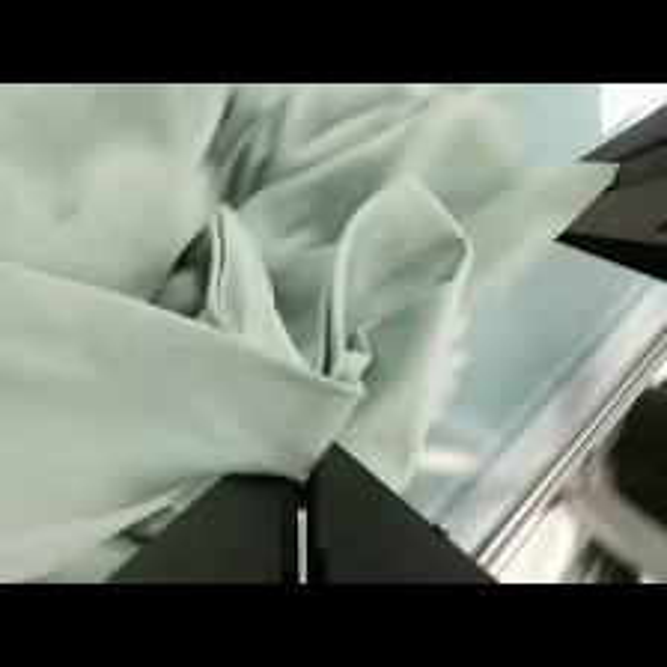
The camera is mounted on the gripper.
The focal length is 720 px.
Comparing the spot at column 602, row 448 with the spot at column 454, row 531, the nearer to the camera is the spot at column 454, row 531.
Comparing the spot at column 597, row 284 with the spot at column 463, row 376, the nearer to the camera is the spot at column 463, row 376.
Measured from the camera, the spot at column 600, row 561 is 25 inches away.
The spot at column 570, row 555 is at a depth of 24 inches.
